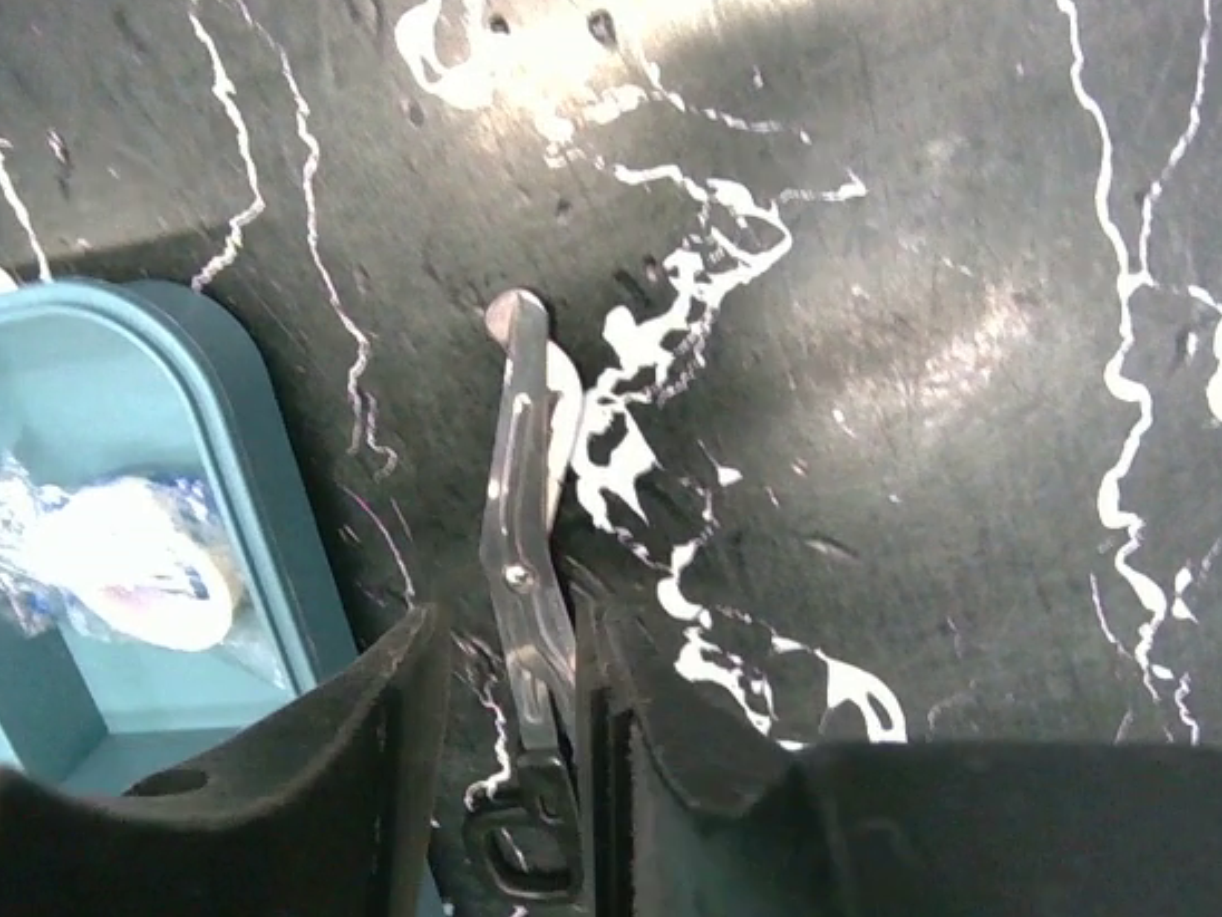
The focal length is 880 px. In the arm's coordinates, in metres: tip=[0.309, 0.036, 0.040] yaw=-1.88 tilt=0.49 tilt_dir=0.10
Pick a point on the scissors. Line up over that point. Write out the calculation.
Scissors: at (540, 411)
Going straight down, the gripper lands at: (541, 551)
Error right in the image ≈ -0.001 m
Error up in the image ≈ 0.028 m
Image right, in the arm's axes = (cos(yaw), sin(yaw)) = (cos(-1.88), sin(-1.88)) = (-0.304, -0.953)
Image up, in the arm's axes = (-sin(yaw), cos(yaw)) = (0.953, -0.304)
Move = error right · image right + error up · image up = -0.001 · (-0.304, -0.953) + 0.028 · (0.953, -0.304) = (0.027, -0.008) m
New position = tip + move = (0.309, 0.036) + (0.027, -0.008) = (0.336, 0.028) m
Length of the move = √(0.027² + (-0.008)²) = 0.028 m
Lined up before moving (within 0.02 m)? 0.028 ≥ 0.02, so no
